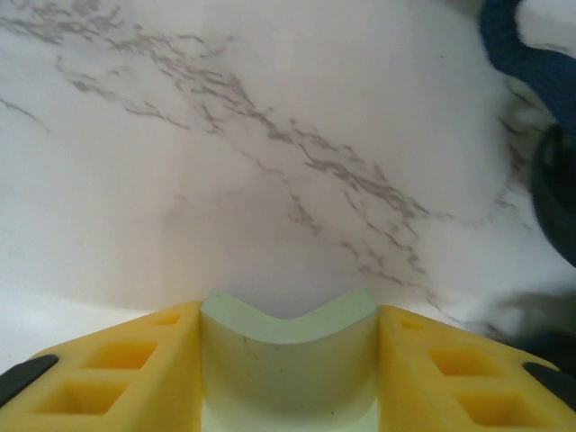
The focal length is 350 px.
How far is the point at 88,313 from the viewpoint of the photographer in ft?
0.308

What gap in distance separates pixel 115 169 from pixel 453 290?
92mm

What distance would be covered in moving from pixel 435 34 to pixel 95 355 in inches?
3.86

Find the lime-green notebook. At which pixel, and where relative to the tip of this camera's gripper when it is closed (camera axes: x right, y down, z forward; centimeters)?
[288,360], offset (-0.1, -0.2, -1.4)

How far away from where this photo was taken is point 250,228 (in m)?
0.089

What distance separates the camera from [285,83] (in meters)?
0.080

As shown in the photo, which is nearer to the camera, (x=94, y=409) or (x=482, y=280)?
(x=94, y=409)

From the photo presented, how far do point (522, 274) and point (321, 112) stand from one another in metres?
0.069

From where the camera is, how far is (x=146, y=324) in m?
0.078

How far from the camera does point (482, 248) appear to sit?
0.092 metres

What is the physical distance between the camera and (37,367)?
0.061 metres

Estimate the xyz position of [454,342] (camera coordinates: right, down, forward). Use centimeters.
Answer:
(3.4, 2.6, 7.1)

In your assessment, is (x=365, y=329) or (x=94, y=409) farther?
(x=365, y=329)

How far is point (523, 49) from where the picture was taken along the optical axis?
0.246 ft

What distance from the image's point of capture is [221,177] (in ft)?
0.281

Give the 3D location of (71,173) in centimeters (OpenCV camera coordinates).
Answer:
(-5.1, -1.0, 8.4)

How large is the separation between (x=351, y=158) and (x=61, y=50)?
0.070 metres
